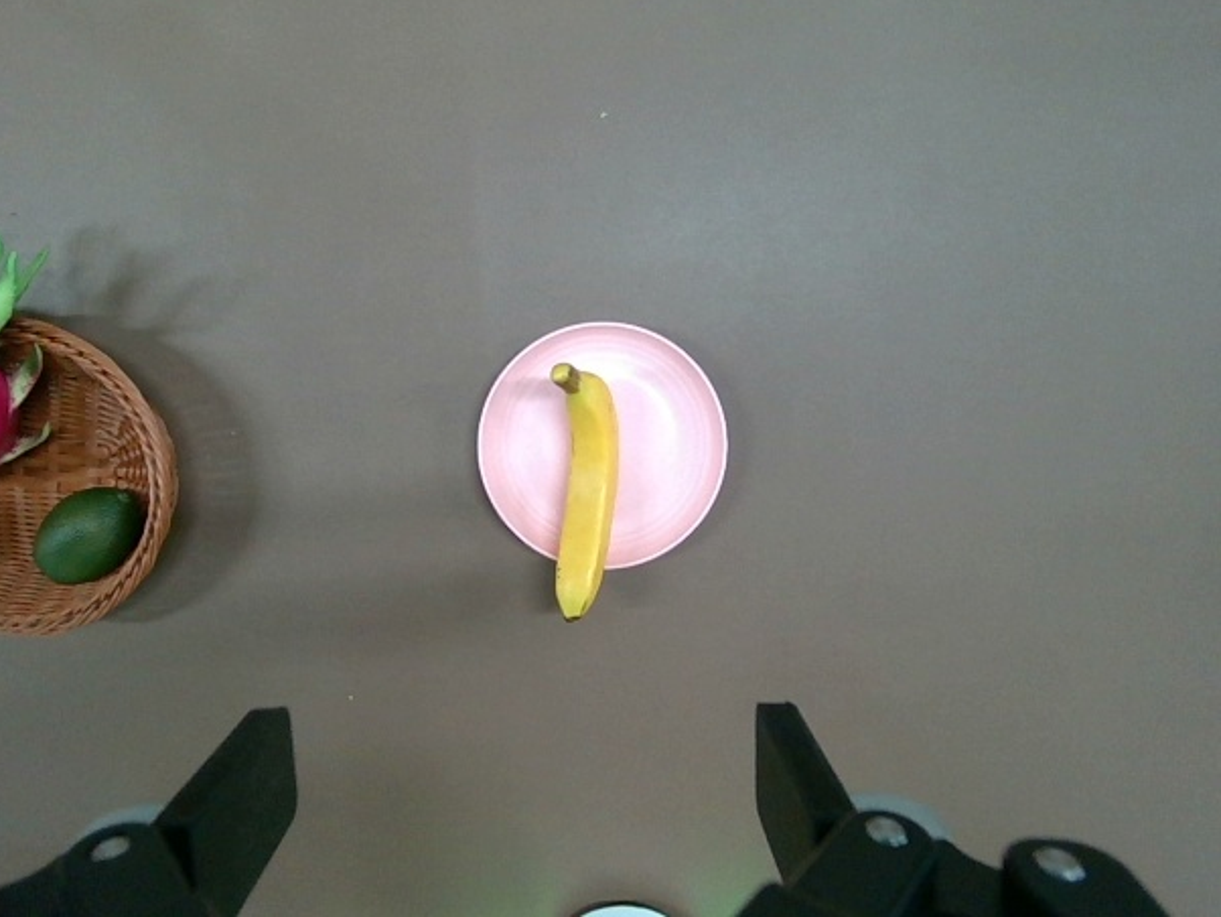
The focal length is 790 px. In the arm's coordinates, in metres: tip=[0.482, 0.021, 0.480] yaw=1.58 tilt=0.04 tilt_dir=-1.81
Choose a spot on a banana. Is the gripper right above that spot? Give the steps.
Banana: pixel (593, 475)
Spot straight below the gripper: (580, 453)
Error right in the image ≈ 0.009 m
Error up in the image ≈ -0.016 m
Image right, in the arm's axes = (cos(yaw), sin(yaw)) = (cos(1.58), sin(1.58)) = (-0.009, 1.000)
Image up, in the arm's axes = (-sin(yaw), cos(yaw)) = (-1.000, -0.009)
Move = error right × image right + error up × image up = 0.009 × (-0.009, 1.000) + (-0.016) × (-1.000, -0.009) = (0.016, 0.009) m
New position = tip + move = (0.482, 0.021) + (0.016, 0.009) = (0.498, 0.030) m
Distance to move = √(0.016² + 0.009²) = 0.018 m
Lined up (within 0.02 m)? 0.018 < 0.02, so yes
